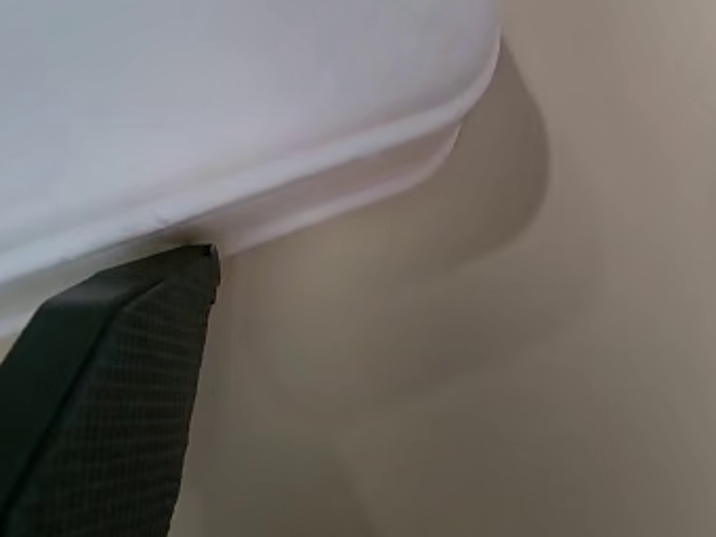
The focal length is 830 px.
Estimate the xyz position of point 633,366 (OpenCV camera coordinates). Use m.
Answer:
(0.037, 0.013, 0.109)

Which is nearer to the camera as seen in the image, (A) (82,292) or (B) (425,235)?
(A) (82,292)

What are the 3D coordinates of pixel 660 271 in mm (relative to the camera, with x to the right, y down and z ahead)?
(42, 1, 113)

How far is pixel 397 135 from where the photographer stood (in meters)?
0.09

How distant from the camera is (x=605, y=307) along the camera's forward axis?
11.1cm

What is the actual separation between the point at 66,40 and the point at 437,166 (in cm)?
5.0

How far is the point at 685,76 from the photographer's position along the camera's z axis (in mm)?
123

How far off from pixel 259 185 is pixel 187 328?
17mm

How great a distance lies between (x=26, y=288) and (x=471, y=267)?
54mm

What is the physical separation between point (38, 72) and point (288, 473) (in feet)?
0.17

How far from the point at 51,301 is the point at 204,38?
3.3 cm

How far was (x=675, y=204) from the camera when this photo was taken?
0.383ft

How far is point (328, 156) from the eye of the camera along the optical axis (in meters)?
0.09

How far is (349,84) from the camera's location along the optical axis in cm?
9.1

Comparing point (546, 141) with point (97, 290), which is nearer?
point (97, 290)

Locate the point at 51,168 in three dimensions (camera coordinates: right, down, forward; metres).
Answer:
(-0.031, -0.010, 0.085)

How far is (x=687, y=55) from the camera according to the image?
0.12 meters

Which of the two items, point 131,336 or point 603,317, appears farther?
point 603,317

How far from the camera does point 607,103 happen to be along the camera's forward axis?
120mm

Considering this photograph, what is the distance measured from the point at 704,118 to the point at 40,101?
0.09 m

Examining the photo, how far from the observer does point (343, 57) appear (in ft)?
0.30
